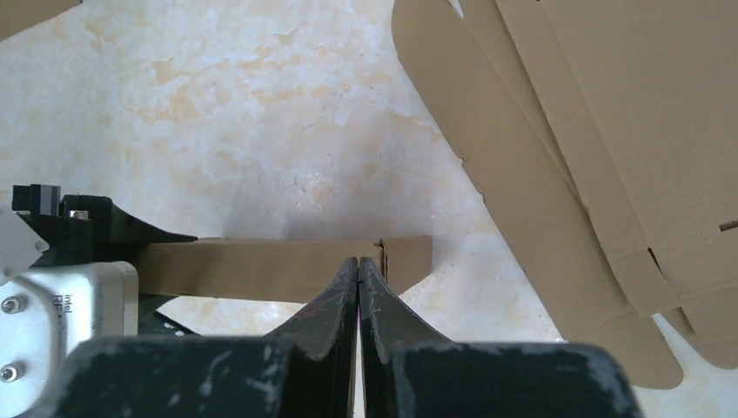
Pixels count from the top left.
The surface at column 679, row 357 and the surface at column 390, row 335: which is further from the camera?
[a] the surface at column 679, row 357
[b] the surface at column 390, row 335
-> [a]
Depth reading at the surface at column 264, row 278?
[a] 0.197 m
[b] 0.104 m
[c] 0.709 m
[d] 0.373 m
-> [a]
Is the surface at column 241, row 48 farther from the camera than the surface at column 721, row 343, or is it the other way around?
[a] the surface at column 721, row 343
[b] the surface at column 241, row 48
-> [b]
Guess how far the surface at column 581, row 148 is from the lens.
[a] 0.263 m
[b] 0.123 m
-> [a]
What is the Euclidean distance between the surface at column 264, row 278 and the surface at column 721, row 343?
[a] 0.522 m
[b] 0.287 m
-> [b]
